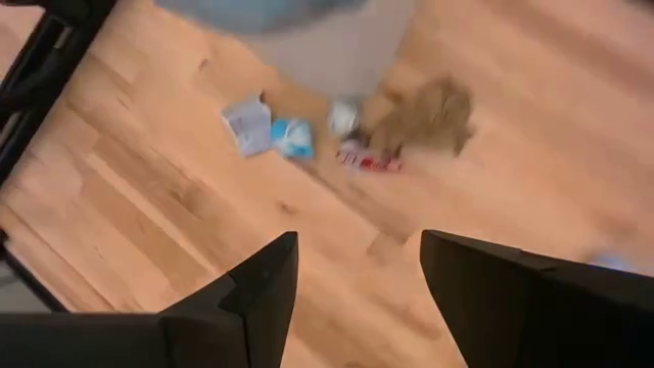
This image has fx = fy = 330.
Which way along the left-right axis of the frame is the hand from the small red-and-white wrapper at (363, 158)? left
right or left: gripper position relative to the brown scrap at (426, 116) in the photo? left
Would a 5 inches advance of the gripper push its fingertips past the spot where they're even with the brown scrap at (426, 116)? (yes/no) no
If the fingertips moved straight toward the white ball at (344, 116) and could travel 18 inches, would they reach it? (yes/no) yes
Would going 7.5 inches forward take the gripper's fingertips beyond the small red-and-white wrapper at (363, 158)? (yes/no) no
